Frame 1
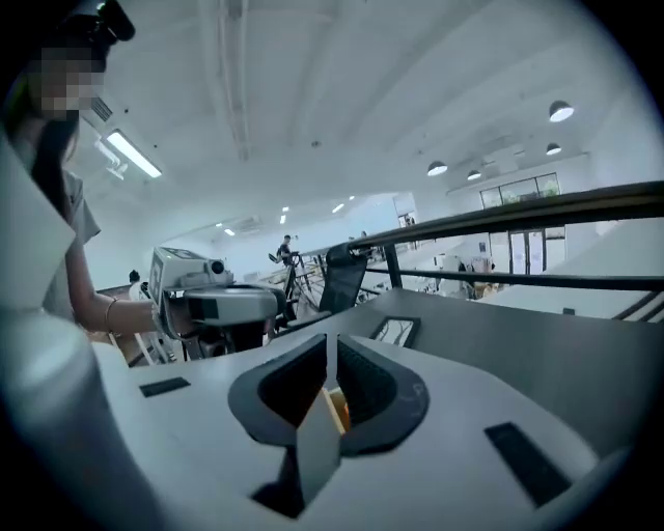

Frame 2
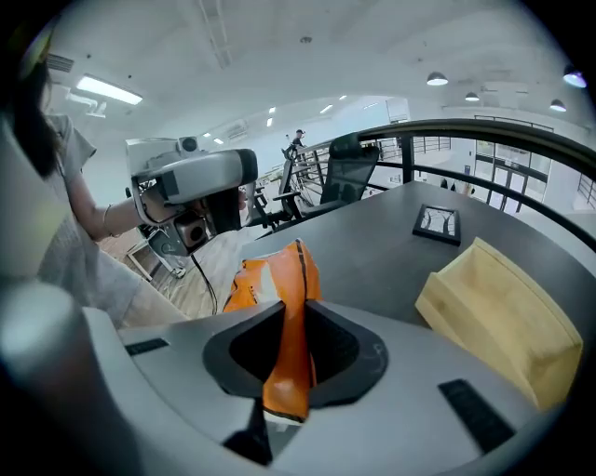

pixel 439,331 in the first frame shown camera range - 0.3 meters
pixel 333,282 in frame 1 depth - 1.3 meters
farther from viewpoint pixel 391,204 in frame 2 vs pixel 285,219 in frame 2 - pixel 285,219 in frame 2
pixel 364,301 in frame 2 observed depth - 0.2 meters
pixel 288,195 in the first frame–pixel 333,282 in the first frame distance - 3.3 meters
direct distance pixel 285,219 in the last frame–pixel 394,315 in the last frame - 1.5 meters
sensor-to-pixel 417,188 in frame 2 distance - 0.5 meters
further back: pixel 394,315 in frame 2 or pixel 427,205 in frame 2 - pixel 427,205 in frame 2
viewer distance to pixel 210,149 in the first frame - 2.1 meters
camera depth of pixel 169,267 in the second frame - 2.1 meters
